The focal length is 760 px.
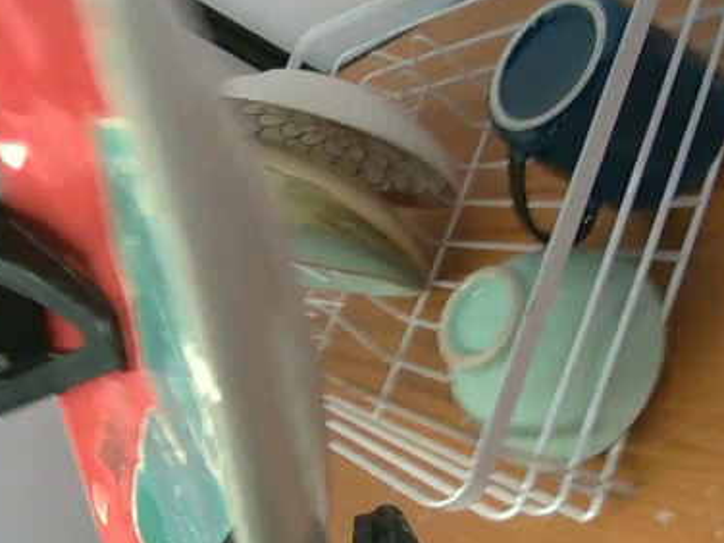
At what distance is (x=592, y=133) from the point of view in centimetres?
31.1

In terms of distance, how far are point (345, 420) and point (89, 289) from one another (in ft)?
1.323

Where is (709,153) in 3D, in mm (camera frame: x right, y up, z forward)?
(166, 57, 373)

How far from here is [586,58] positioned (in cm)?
34.7

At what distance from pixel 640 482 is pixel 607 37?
20.7 cm

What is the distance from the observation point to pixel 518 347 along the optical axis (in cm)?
29.9

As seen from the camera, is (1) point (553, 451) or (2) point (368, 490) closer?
(1) point (553, 451)

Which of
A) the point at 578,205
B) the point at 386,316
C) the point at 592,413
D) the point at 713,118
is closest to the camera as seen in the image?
the point at 578,205

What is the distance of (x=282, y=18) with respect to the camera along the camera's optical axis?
2.898ft

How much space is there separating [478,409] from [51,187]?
23.9 cm

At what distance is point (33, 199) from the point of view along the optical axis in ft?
0.701

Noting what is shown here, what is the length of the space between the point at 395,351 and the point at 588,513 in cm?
22.5

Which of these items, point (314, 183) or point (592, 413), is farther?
point (314, 183)

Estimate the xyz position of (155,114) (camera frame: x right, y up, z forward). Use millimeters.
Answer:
(-19, 15, 69)

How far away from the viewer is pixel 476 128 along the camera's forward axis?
0.599 metres

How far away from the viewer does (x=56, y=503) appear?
0.815 m

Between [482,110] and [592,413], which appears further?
[482,110]

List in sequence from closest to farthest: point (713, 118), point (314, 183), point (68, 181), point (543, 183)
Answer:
point (68, 181)
point (713, 118)
point (314, 183)
point (543, 183)

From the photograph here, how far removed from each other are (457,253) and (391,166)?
0.099 m

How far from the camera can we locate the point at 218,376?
0.225 ft

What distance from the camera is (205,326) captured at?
6.9 cm

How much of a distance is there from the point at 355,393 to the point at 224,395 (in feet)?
1.739

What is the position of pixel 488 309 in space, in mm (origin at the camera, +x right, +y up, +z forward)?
(61, -18, 372)
